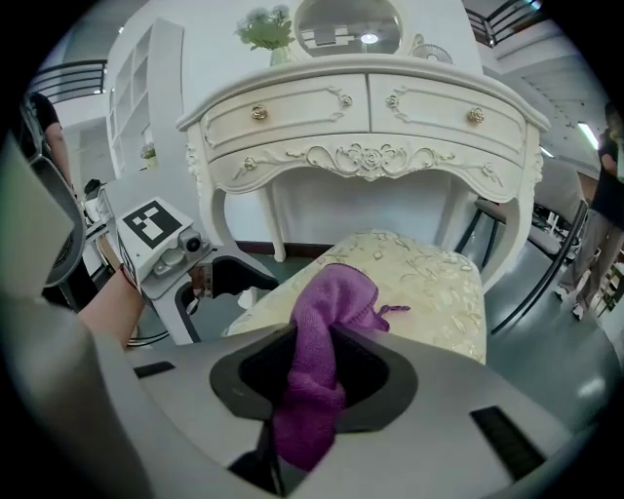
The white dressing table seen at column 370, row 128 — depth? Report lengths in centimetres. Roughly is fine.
22 cm
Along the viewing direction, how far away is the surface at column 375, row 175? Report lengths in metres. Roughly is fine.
0.26 m
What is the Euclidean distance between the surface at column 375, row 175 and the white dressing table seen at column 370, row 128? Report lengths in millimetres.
93 mm
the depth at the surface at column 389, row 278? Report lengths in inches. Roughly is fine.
7 in
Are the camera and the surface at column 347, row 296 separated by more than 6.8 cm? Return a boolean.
true
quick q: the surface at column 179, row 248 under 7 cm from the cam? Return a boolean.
false
